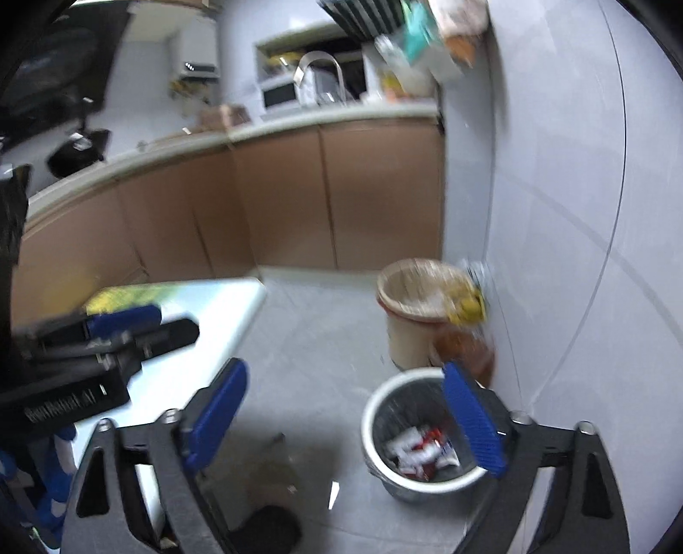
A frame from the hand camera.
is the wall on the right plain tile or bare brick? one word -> tile
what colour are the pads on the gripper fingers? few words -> bright blue
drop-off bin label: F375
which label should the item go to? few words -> F375
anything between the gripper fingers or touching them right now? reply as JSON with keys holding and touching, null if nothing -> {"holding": null, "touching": null}
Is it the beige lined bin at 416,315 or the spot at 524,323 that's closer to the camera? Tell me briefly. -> Going with the spot at 524,323.
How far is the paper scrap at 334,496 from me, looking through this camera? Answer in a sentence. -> That's 47.5 cm.
